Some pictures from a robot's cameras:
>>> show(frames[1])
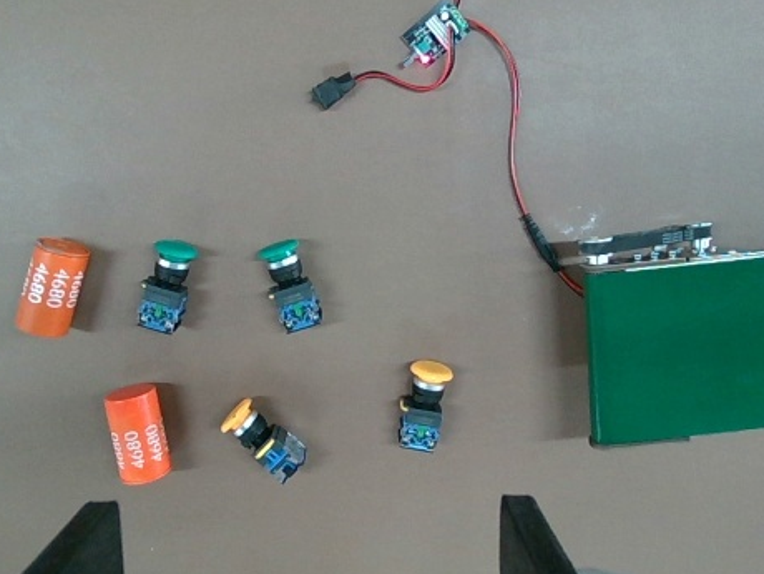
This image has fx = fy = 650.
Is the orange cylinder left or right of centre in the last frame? left
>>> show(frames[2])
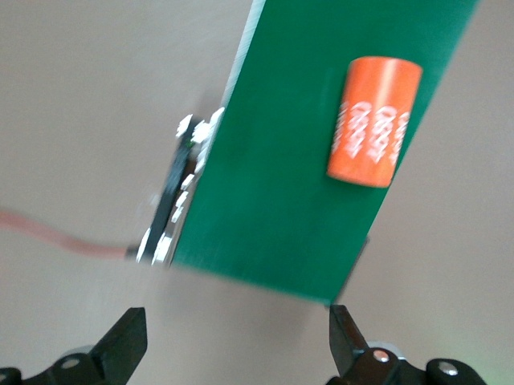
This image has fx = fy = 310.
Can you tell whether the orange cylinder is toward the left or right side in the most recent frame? right
